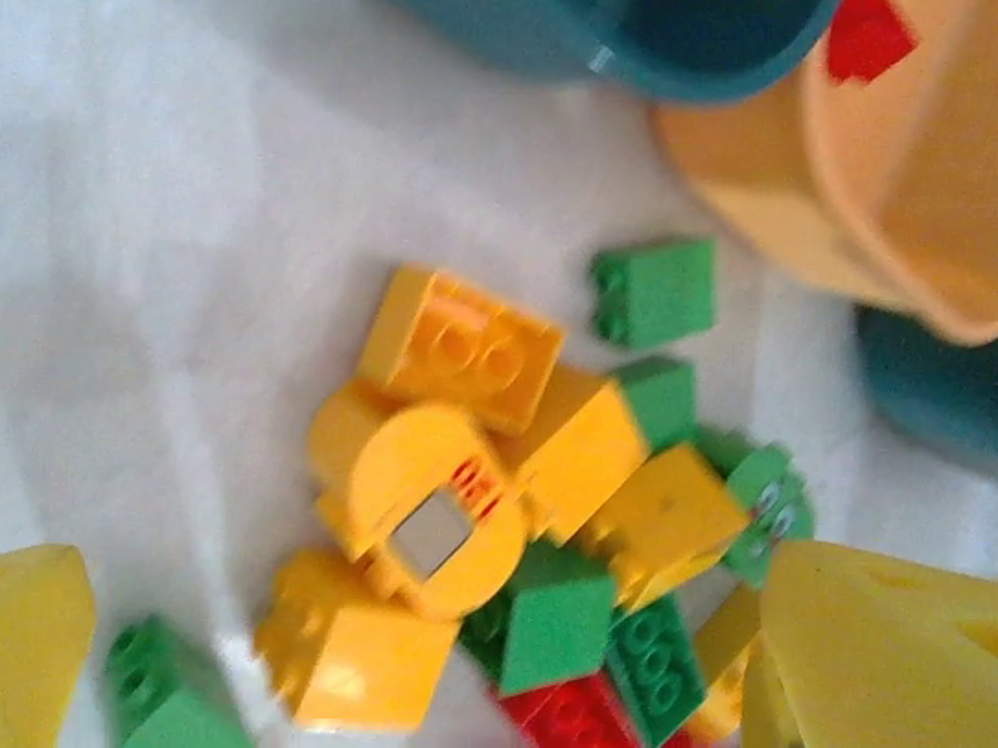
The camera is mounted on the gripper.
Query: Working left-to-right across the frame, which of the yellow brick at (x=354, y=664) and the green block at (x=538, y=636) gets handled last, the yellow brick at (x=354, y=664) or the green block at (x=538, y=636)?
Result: The green block.
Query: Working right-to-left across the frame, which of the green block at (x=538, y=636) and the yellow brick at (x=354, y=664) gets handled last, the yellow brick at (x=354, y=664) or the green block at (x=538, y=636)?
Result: The yellow brick.
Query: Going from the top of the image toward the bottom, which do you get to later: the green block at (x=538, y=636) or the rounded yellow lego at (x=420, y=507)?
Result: The green block.
